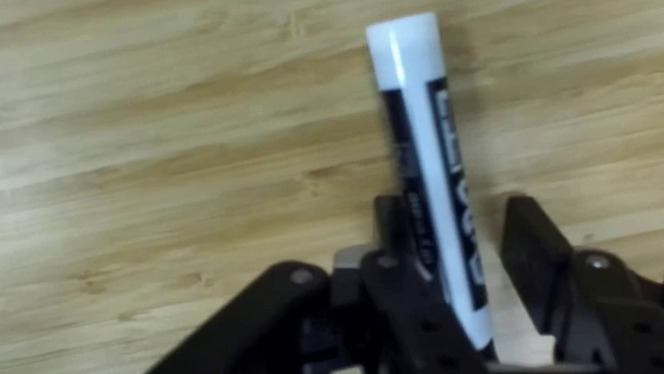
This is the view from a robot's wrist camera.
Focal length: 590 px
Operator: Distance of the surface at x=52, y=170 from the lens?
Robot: approx. 17.5 centimetres
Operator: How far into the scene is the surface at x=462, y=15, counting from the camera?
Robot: approx. 16.0 centimetres
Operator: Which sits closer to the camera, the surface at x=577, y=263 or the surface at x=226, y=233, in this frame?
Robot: the surface at x=577, y=263
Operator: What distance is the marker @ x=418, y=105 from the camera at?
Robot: approx. 14.9 centimetres
